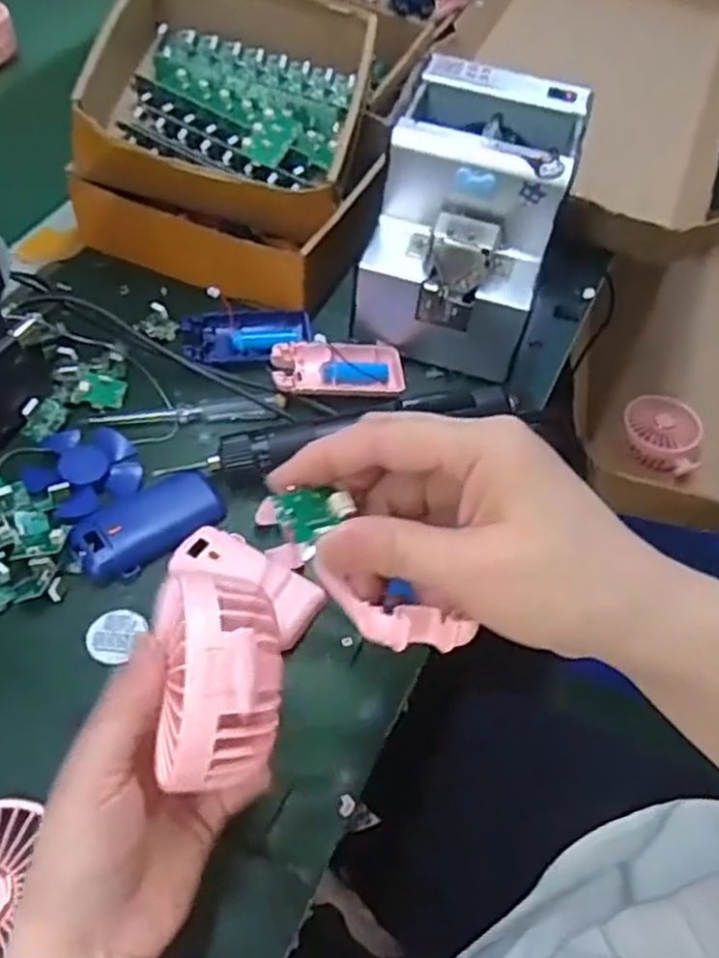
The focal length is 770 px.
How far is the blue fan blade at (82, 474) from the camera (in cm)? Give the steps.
Opposite edges: (29, 494), (133, 444)
Physical size ≈ 7.7 cm
Size in pixels = √((133 - 29)² + (494 - 444)²) = 115 px
Distance from the camera = focal length · physical size / size in pixels = 770 · 7.7 / 115 = 51.6 cm
